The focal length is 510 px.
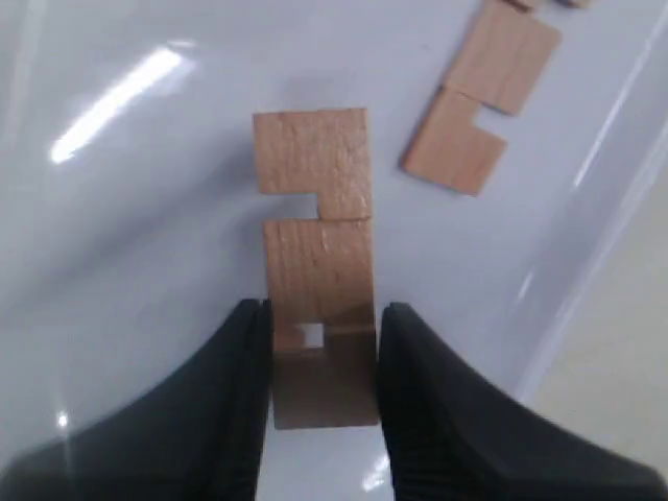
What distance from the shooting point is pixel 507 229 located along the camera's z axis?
16.0 centimetres

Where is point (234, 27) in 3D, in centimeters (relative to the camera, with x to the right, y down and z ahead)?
(-2.5, -5.0, 13.0)

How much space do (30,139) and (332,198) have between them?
0.08 m

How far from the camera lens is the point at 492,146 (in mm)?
149

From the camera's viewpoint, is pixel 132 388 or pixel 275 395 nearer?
pixel 275 395

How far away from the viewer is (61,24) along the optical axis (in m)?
0.12

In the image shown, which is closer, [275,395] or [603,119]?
[275,395]

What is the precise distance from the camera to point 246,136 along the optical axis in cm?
13.9

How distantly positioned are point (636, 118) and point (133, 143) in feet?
0.47

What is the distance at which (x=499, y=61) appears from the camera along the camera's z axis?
0.466 feet

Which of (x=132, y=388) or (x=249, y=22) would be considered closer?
(x=249, y=22)

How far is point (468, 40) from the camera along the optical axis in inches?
5.48

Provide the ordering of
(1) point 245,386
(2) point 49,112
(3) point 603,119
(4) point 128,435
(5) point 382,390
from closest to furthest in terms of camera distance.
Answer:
(4) point 128,435 → (1) point 245,386 → (5) point 382,390 → (2) point 49,112 → (3) point 603,119

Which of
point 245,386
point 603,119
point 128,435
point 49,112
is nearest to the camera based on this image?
point 128,435

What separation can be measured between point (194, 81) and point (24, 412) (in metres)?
0.11

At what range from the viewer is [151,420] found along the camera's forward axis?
0.07 m

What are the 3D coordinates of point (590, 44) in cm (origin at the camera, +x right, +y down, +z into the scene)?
(7.2, -5.1, 14.4)

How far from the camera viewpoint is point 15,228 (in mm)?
139

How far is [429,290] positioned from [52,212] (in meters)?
0.11

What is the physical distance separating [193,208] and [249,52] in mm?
45

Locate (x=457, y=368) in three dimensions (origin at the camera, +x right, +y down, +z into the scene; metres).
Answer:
(0.021, 0.024, 0.086)

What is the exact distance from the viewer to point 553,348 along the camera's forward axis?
18.0 centimetres

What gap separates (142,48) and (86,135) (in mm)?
27
